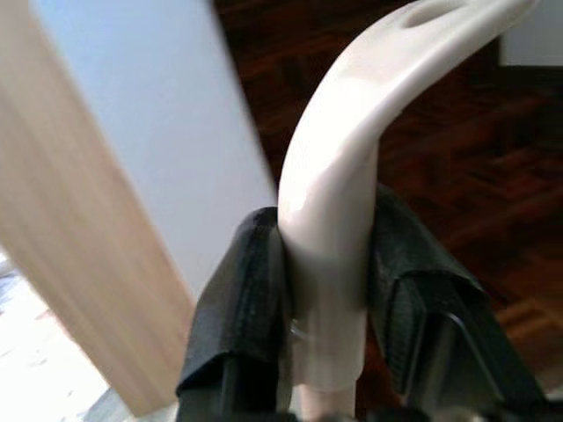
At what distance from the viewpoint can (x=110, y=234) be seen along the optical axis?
828mm

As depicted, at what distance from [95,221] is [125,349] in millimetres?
359

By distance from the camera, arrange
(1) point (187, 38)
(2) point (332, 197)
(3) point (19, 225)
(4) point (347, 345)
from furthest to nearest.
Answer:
(3) point (19, 225) > (1) point (187, 38) > (4) point (347, 345) > (2) point (332, 197)

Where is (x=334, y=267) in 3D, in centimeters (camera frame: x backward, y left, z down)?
(-7.2, -1.1, 1.3)

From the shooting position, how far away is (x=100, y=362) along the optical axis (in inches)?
36.77

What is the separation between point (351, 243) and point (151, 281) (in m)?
0.892

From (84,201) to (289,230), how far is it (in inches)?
33.61

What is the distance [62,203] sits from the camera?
0.798 meters

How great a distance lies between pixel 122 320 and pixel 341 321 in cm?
95.5

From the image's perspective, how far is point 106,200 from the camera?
2.646ft

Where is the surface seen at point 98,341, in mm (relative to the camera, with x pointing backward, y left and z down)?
(-910, 465, 348)

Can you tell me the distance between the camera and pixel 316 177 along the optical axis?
6.4 cm

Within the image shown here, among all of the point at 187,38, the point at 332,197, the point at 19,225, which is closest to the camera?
the point at 332,197

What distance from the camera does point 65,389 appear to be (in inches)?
49.23

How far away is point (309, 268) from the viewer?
74 mm

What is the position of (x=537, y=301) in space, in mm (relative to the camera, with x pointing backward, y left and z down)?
(-789, -570, 212)

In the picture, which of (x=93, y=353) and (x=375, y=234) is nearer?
(x=375, y=234)

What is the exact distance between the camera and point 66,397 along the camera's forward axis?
1214 millimetres

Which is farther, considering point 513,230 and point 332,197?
point 513,230

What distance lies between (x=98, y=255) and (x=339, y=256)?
0.891 metres

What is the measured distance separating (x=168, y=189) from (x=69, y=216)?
1.960ft

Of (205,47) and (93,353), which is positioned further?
(93,353)

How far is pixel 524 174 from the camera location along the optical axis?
3.047 ft
